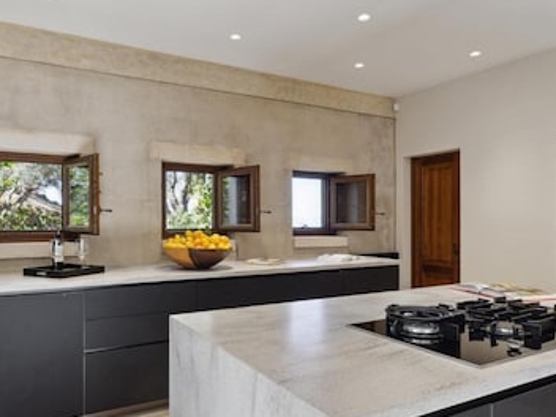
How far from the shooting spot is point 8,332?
2.53 metres

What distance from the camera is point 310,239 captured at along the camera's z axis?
16.5ft

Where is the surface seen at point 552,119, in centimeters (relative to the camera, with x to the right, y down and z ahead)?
(244, -79, 425)

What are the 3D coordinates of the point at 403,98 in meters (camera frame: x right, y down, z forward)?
(1.52, -1.33, 5.69)

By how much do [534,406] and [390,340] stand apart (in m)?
0.40

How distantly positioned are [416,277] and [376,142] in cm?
172

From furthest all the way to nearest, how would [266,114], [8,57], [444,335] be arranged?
[266,114]
[8,57]
[444,335]

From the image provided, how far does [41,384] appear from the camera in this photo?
2.63 meters

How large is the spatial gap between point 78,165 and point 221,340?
2.47 m

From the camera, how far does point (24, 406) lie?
8.45 ft

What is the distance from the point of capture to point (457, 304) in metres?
1.99

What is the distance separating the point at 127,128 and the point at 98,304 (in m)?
1.68

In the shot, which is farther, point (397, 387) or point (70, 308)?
point (70, 308)

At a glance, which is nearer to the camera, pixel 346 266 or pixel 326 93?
pixel 346 266

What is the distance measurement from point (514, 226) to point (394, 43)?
2.12m

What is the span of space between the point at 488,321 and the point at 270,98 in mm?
3630

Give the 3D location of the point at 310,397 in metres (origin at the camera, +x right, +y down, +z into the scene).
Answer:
(0.07, 0.41, 0.98)

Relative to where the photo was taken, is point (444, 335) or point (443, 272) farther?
point (443, 272)

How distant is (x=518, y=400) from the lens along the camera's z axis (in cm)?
120

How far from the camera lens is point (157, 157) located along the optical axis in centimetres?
400

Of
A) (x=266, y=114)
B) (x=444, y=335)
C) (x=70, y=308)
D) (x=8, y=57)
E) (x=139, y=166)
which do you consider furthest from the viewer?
(x=266, y=114)

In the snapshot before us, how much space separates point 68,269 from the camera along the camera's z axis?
3153mm

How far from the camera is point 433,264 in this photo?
548cm
